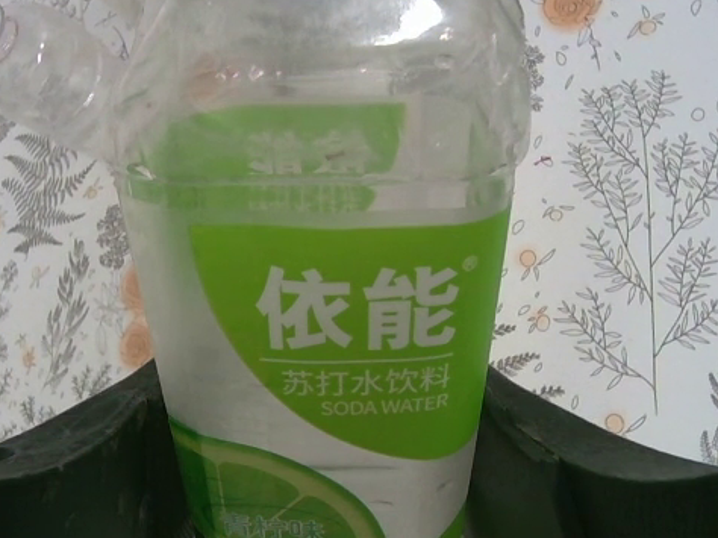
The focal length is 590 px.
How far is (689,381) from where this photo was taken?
0.909ft

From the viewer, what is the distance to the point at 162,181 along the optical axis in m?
0.07

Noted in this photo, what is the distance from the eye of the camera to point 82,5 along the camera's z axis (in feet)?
1.56

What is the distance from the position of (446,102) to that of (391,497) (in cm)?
6.0

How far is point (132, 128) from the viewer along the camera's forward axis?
2.81 inches

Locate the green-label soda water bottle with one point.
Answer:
[326,317]

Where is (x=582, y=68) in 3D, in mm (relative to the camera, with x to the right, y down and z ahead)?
(119, -107, 325)

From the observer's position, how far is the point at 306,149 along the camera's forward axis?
0.07m

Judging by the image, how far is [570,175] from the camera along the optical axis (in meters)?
0.32

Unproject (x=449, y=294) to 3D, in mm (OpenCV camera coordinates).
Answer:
(11, 3, 76)

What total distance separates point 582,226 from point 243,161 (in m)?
0.27

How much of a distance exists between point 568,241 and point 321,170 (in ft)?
0.86

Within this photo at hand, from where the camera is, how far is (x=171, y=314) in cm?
8.0

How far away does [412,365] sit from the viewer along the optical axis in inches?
3.17

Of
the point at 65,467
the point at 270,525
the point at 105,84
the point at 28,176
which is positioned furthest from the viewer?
the point at 28,176

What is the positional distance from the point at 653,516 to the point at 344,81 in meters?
0.05

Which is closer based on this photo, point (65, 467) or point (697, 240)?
point (65, 467)

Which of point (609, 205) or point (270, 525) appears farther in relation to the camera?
point (609, 205)
